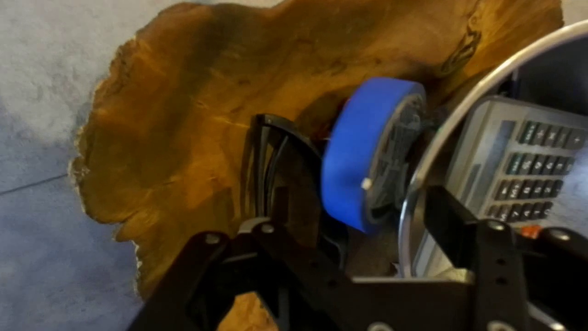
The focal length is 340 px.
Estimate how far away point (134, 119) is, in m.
0.157
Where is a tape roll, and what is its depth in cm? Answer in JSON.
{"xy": [378, 125], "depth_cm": 16.4}
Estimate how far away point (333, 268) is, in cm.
9.3
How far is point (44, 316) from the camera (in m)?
0.226
